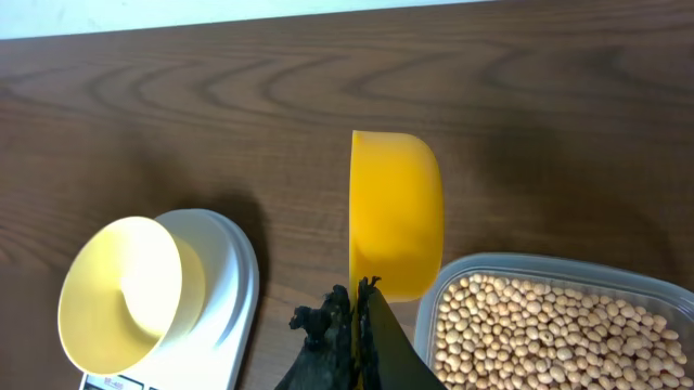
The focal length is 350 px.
Query: Say the pale yellow bowl at (133, 287) is blown rightward. Does it drift toward the edge or the middle of the image?
Result: the middle
Query: Which side edge of the frame is the pale yellow bowl at (133, 287) closest to: left or right?
Result: left
